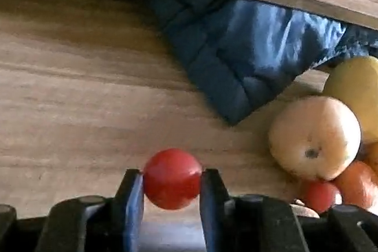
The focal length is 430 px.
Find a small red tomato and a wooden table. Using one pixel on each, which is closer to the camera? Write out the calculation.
Small red tomato: pixel (171, 178), depth ≈ 12.8 cm
Wooden table: pixel (29, 103), depth ≈ 20.7 cm
Compare the depths: 12.8 < 20.7
Closer to the camera: small red tomato
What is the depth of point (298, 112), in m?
0.224
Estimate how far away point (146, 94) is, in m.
0.237
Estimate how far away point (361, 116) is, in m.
0.241
